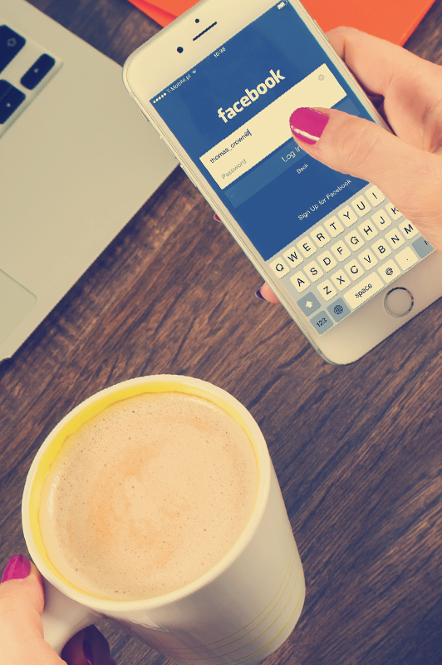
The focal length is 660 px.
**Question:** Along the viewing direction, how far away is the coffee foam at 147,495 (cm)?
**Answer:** approximately 22 cm

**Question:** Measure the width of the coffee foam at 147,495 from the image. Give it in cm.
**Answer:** approximately 8 cm

